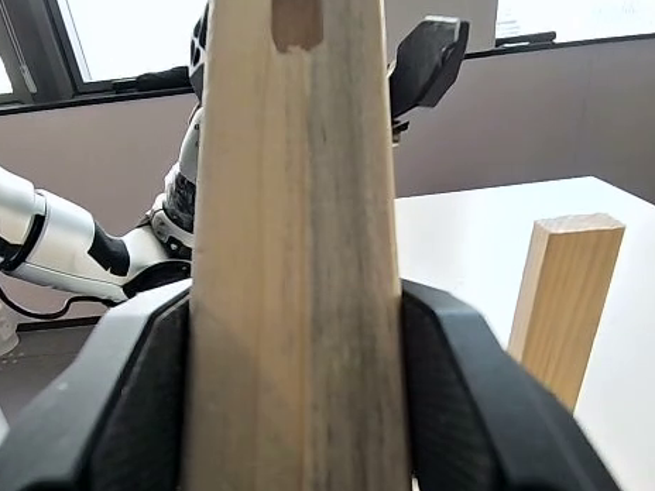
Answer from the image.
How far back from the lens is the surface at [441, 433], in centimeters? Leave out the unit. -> 6.6
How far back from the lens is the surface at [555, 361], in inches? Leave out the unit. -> 8.9
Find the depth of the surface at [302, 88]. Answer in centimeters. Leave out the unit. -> 9.0
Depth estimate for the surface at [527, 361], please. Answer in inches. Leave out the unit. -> 8.9
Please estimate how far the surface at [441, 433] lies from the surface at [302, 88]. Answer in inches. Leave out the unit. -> 2.8
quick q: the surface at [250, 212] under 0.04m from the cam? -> no
